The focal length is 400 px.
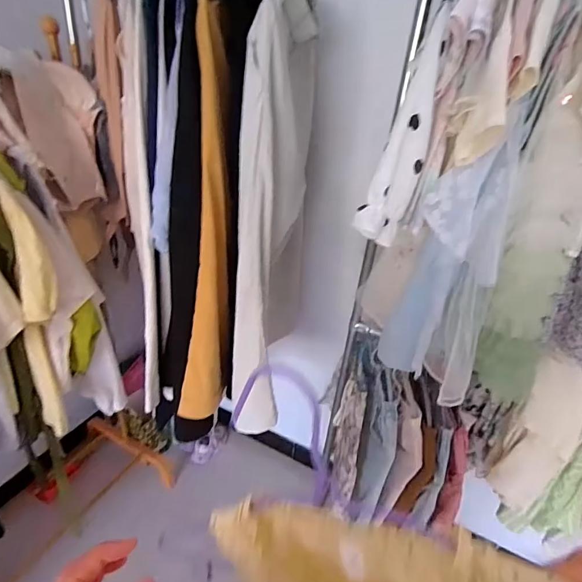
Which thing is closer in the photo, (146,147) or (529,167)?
(529,167)

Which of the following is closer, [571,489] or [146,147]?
[146,147]

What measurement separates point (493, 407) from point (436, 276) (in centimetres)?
40.6

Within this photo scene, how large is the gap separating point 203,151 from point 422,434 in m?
0.72

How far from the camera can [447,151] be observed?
59.9 centimetres

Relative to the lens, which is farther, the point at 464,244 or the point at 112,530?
the point at 112,530

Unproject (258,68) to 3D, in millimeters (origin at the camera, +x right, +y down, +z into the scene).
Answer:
(-51, -345, 617)

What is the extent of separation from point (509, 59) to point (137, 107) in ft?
1.96

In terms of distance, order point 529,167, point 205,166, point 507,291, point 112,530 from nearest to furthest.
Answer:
point 529,167, point 507,291, point 205,166, point 112,530

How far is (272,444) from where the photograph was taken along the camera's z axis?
1669mm

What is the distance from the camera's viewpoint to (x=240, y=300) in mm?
804

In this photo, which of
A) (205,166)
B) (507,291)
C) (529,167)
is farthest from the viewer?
(205,166)

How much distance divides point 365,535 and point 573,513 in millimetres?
950

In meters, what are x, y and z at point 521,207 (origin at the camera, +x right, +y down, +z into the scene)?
(0.325, -0.117, 0.556)

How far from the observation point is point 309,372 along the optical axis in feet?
5.19

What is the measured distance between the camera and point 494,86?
1.551 ft

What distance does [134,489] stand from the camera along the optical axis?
1.47 meters

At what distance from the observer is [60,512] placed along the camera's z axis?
1.36m

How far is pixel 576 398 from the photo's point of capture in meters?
0.76

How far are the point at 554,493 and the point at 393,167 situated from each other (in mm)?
804

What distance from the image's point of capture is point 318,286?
1507 millimetres

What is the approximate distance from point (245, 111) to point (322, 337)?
40.62 inches

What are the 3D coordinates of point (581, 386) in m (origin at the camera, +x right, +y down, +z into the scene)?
(0.558, 0.183, 0.765)
